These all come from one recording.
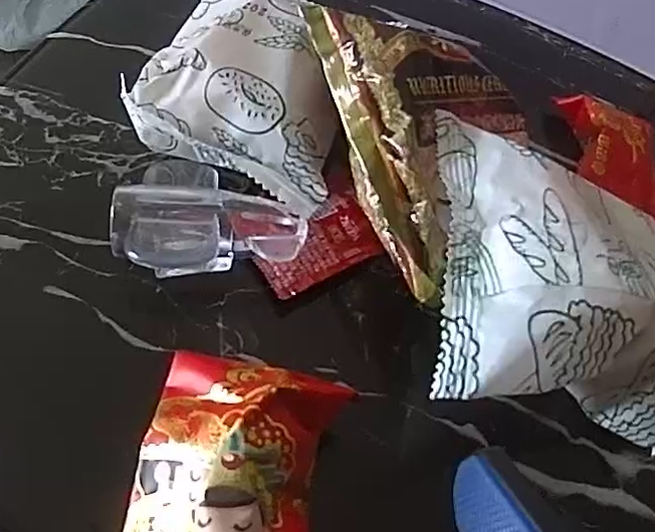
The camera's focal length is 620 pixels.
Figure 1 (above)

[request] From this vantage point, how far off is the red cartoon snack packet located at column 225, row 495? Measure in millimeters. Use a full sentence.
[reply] The depth of the red cartoon snack packet located at column 225, row 495 is 132mm.
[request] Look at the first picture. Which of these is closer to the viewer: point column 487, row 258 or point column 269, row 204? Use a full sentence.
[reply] Looking at point column 487, row 258 and point column 269, row 204, the camera sits closer to point column 487, row 258.
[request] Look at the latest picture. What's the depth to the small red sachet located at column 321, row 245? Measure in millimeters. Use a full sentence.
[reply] The distance from the camera to the small red sachet located at column 321, row 245 comes out to 200mm.
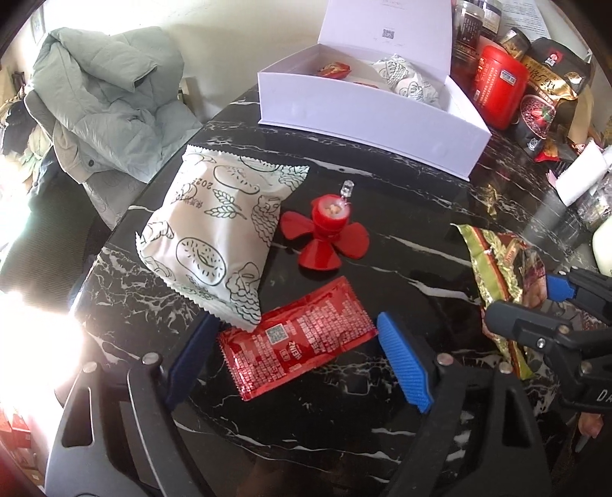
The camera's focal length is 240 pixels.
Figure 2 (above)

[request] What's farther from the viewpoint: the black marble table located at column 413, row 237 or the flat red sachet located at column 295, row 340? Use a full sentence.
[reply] Between the black marble table located at column 413, row 237 and the flat red sachet located at column 295, row 340, the more distant from the lens is the black marble table.
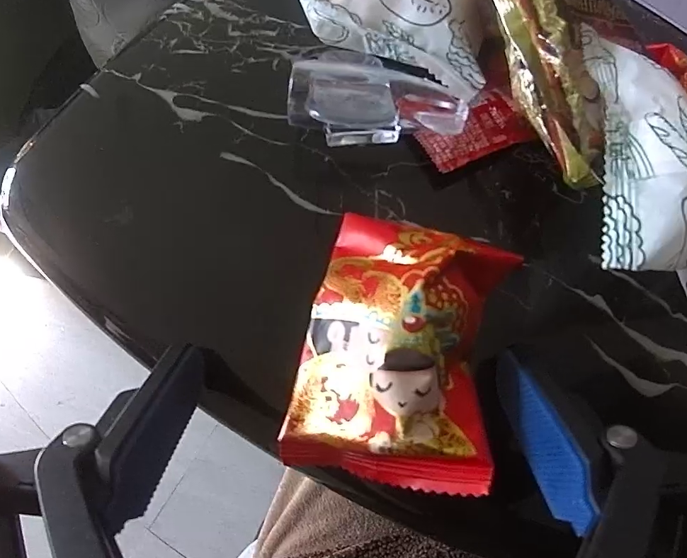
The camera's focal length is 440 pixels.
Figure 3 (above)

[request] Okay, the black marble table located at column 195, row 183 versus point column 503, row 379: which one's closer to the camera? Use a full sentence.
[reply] In the comparison between the black marble table located at column 195, row 183 and point column 503, row 379, the closer to the camera is point column 503, row 379.
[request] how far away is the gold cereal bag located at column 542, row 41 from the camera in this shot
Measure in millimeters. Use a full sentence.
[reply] From where the picture was taken, the gold cereal bag located at column 542, row 41 is about 114mm away.
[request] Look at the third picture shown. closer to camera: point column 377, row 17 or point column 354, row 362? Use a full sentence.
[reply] Looking at point column 377, row 17 and point column 354, row 362, what sits nearer the lens is point column 354, row 362.
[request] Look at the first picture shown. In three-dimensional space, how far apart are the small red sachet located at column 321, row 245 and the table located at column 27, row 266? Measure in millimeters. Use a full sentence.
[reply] The real-world distance between the small red sachet located at column 321, row 245 and the table located at column 27, row 266 is approximately 99mm.
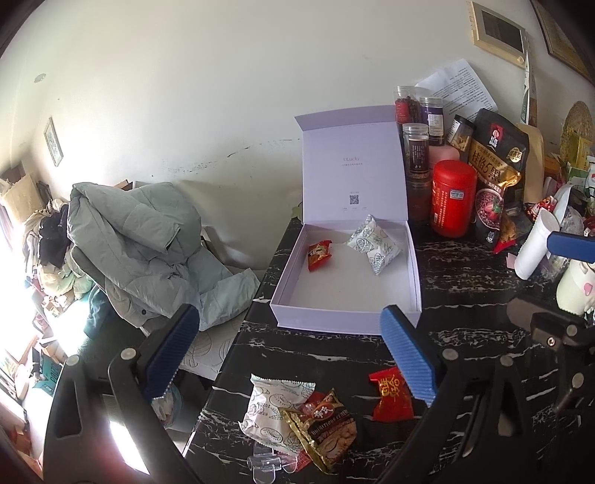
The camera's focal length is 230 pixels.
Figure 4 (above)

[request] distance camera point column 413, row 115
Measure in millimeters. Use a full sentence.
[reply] From the viewpoint of this photo, point column 413, row 115 is 438mm away.
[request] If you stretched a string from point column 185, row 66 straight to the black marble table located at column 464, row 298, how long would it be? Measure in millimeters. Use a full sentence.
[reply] The 3D distance between point column 185, row 66 and the black marble table located at column 464, row 298 comes to 965mm.
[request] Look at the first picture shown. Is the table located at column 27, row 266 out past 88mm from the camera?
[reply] Yes.
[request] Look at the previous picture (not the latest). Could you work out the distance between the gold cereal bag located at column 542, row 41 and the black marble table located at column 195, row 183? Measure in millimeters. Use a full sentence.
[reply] Measured in 3D, the distance from the gold cereal bag located at column 542, row 41 to the black marble table located at column 195, row 183 is 127mm.
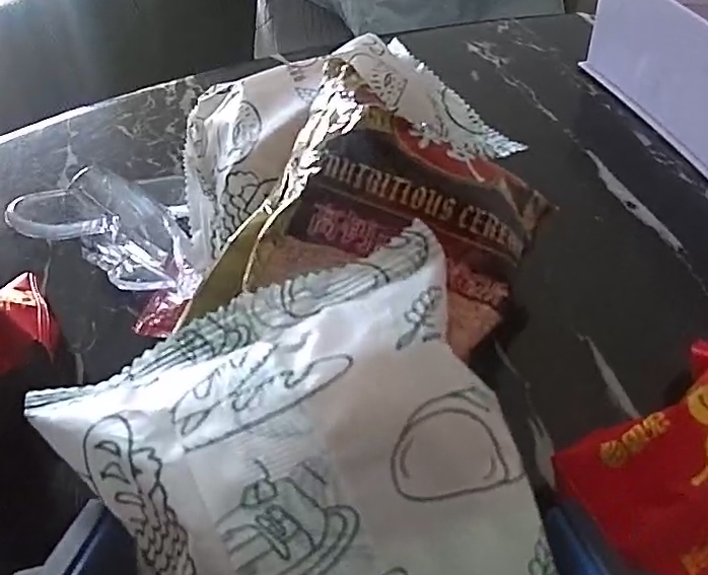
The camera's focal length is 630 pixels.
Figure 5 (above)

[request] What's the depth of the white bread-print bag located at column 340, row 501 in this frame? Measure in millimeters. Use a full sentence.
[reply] The z-distance from the camera to the white bread-print bag located at column 340, row 501 is 87mm.
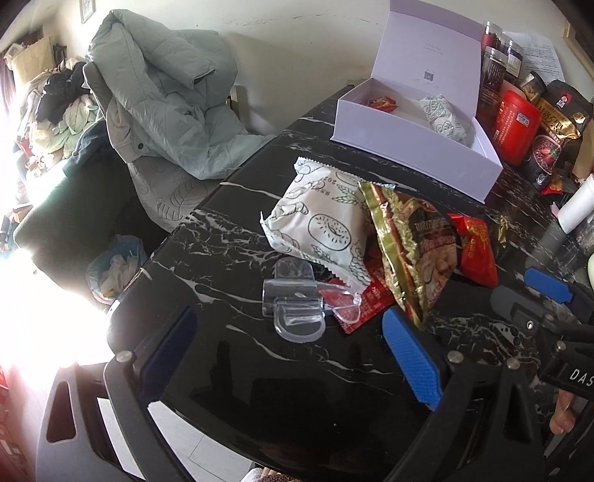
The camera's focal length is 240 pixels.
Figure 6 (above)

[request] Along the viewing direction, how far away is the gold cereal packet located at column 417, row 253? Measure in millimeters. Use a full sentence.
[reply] The scene depth at the gold cereal packet located at column 417, row 253 is 124mm.
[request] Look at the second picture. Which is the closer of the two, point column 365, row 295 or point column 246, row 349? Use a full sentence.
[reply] Of point column 365, row 295 and point column 246, row 349, the shallower in depth is point column 246, row 349.
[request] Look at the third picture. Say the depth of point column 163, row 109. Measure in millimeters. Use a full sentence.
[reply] In camera coordinates, point column 163, row 109 has a depth of 155mm.
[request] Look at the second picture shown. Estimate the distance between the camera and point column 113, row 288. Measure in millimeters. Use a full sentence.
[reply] Looking through the camera, point column 113, row 288 is about 125mm away.
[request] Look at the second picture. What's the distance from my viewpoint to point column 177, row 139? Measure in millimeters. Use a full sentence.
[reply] Point column 177, row 139 appears at a camera distance of 609mm.
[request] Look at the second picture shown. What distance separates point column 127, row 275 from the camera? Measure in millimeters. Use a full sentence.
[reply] Relative to the camera, point column 127, row 275 sits at a depth of 131mm.
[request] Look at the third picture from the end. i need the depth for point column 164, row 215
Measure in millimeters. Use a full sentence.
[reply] Point column 164, row 215 lies at roughly 756mm from the camera.
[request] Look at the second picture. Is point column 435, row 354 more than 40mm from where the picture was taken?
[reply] Yes.
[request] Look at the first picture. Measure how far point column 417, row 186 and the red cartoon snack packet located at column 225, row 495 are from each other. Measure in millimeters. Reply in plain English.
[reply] Straight-line distance, point column 417, row 186 to the red cartoon snack packet located at column 225, row 495: 98mm.
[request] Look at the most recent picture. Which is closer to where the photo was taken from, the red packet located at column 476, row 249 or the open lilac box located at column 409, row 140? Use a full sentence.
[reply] For the red packet located at column 476, row 249 versus the open lilac box located at column 409, row 140, closer to the camera is the red packet.
